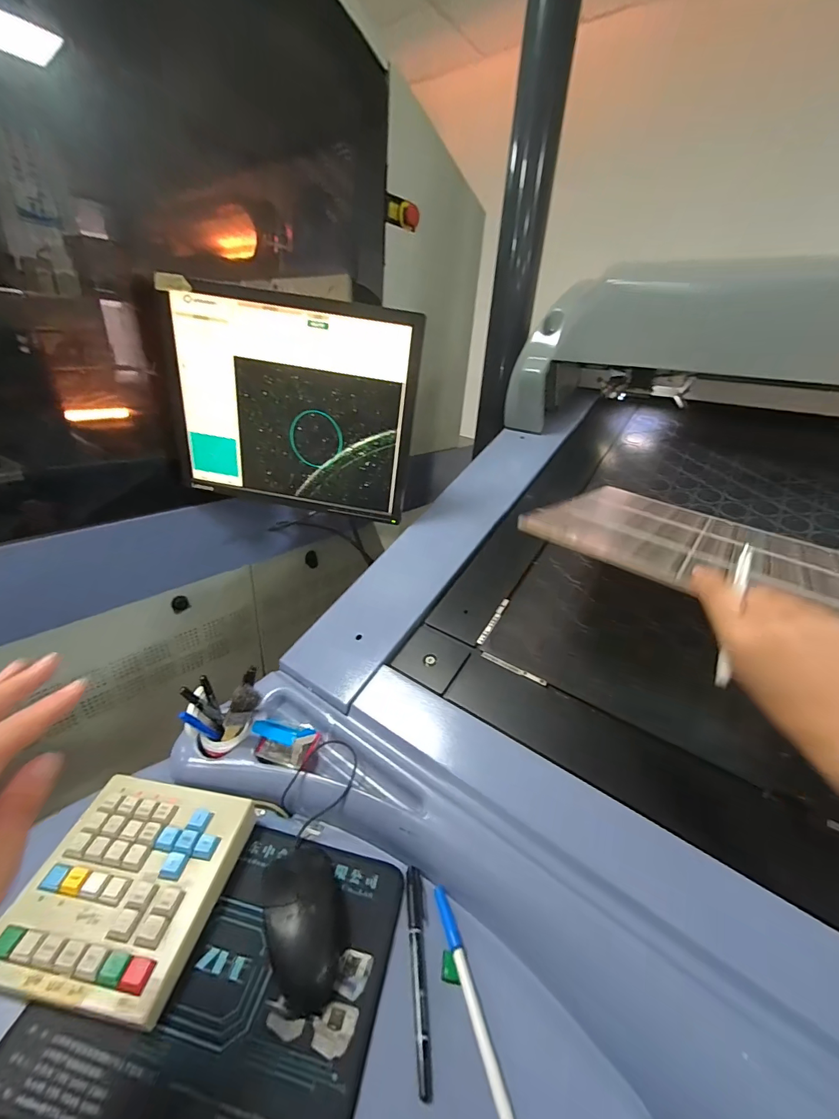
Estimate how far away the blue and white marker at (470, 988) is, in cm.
33.0
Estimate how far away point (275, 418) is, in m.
0.628
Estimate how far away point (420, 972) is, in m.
0.344
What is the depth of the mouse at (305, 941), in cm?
36.5
